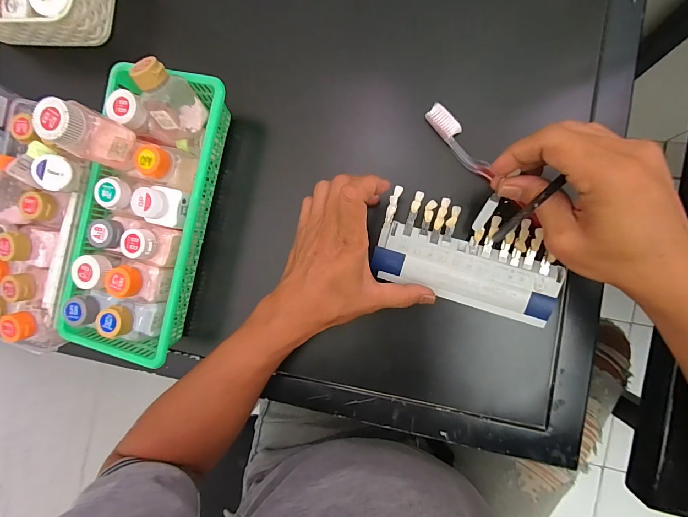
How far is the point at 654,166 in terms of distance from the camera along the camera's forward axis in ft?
0.678

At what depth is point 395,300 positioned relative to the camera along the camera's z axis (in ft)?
1.076

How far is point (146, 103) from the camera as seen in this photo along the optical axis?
34.5 centimetres

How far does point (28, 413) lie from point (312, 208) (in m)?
0.764

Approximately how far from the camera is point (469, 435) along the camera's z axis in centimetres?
34.6

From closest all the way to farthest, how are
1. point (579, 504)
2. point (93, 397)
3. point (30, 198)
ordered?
point (30, 198), point (93, 397), point (579, 504)

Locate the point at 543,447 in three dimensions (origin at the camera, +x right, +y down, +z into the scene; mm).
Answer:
(195, 184, 334)

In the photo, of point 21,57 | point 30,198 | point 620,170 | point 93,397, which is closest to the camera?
point 620,170

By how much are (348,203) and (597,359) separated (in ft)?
1.411

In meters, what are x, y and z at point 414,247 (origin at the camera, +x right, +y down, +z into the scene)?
(0.070, -0.011, 0.343)

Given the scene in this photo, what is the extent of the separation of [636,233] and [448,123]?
19.9 centimetres

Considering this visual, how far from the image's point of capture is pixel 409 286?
33.0cm

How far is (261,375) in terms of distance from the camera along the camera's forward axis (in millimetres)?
330

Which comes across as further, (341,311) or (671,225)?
(341,311)

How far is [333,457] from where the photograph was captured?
1.275 feet

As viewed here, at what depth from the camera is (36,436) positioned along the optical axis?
2.238 feet

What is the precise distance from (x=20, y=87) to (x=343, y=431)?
0.692 m

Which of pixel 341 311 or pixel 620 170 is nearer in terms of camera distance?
pixel 620 170

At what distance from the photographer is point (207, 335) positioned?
450 mm

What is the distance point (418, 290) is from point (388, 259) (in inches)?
1.73

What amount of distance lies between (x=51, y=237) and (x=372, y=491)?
0.428 metres

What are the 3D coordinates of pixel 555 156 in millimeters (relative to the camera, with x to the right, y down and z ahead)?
(137, -66, 221)

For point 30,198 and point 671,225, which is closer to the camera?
point 671,225
